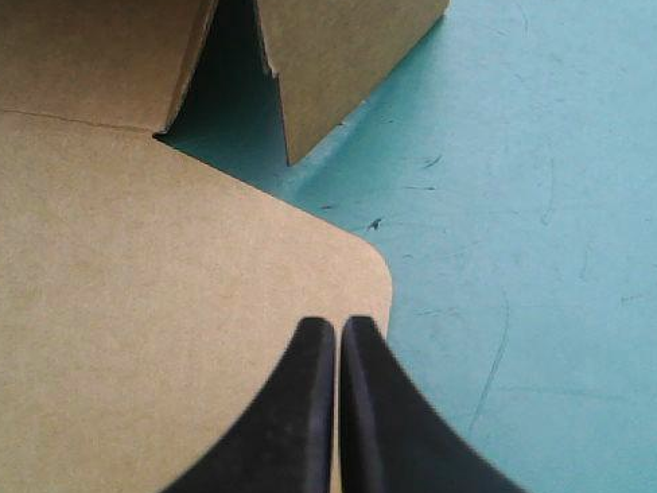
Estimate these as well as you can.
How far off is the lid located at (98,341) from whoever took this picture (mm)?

Around 223 mm.

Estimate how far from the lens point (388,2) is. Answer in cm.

Around 21.3 cm.

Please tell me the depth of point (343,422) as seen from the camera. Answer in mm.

Around 103 mm.

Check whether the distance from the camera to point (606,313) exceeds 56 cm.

No.

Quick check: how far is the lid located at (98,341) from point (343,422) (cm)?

Around 14.3 cm.

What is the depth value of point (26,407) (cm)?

Around 21.7 cm.

